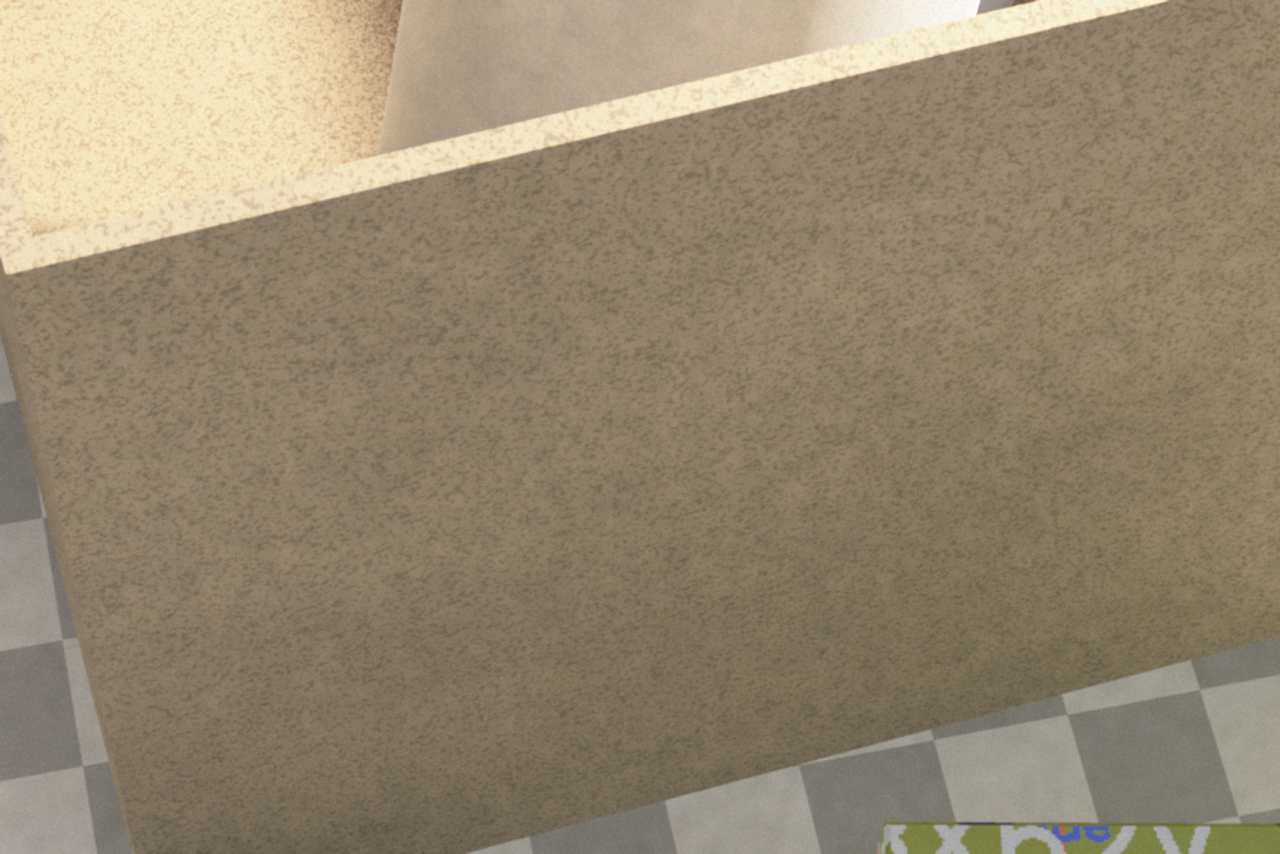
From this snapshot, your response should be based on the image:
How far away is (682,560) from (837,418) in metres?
0.04

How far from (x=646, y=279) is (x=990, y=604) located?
14.8cm

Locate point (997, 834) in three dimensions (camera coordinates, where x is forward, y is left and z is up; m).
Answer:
(0.537, -0.051, -0.058)

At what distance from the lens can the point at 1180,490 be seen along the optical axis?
584 mm

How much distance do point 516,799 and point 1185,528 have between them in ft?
0.38

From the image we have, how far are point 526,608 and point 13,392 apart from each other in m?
0.15

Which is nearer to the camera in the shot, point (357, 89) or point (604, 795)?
point (604, 795)

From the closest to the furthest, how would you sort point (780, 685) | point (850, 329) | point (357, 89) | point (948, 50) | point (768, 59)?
point (948, 50), point (850, 329), point (768, 59), point (780, 685), point (357, 89)

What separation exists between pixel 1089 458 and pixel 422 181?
160 mm

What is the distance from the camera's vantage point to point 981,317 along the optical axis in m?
0.51

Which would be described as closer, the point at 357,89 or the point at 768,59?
the point at 768,59

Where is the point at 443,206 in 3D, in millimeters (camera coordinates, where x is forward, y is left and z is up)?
(442, 23, 26)

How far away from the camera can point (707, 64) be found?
55.5cm

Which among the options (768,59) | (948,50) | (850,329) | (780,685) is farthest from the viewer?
(780,685)

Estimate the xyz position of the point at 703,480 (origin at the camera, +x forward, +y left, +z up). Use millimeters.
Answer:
(530, -9, -7)

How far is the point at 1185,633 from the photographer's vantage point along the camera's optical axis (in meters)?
0.64

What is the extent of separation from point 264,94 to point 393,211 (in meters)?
0.26

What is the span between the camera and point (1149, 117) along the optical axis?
1.557ft

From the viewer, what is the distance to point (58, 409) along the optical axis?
0.46 metres

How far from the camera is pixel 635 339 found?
0.49 m

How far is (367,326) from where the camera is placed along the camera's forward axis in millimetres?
462

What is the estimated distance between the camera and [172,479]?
48.2 cm

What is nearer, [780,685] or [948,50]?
[948,50]
